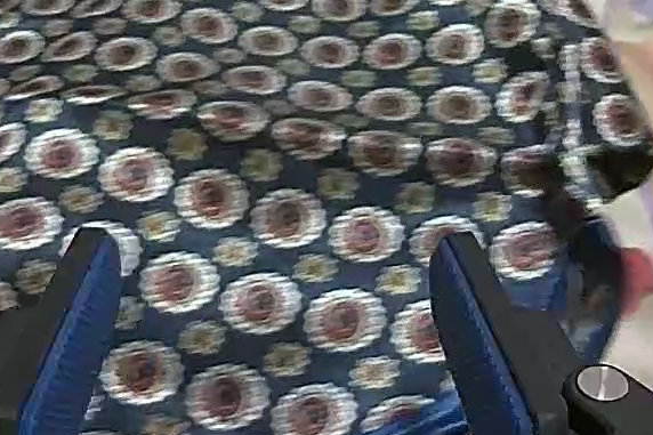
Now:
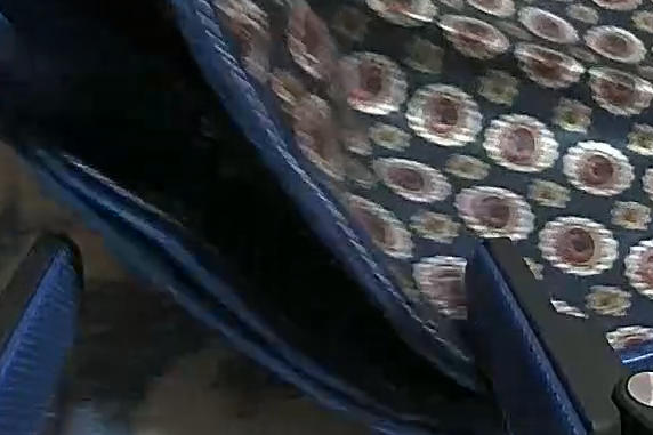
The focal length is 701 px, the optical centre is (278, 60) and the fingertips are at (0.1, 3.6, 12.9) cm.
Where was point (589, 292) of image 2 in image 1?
[354, 368]
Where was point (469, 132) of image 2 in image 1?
[236, 213]
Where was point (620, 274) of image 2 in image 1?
[387, 342]
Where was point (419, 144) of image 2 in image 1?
[188, 231]
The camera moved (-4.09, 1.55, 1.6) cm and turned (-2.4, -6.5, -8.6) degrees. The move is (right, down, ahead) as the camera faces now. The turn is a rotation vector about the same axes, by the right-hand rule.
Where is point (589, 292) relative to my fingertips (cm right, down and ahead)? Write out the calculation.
Same point in image 1: (354, 368)
Lens distortion: too large to triangulate
Estimated depth ≈ 12.7 cm
Right of the camera ≈ 6.3 cm
Down from the camera ≈ 4.7 cm
Offset = (right, down, depth) - fingertips = (6.3, 4.7, 12.7) - (0.1, 3.6, 12.9) = (6.2, 1.1, -0.2) cm
Would the fingertips close on that exact spot? no
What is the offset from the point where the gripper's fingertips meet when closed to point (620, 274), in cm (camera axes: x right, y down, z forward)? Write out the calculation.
Same point in image 1: (387, 342)
Lens distortion: too large to triangulate
Estimated depth ≈ 12.9 cm
Right of the camera ≈ 7.2 cm
Down from the camera ≈ 4.5 cm
Offset = (right, down, depth) - fingertips = (7.2, 4.5, 12.9) - (0.1, 3.6, 12.9) = (7.1, 0.9, 0.0) cm
Would the fingertips close on that exact spot? no
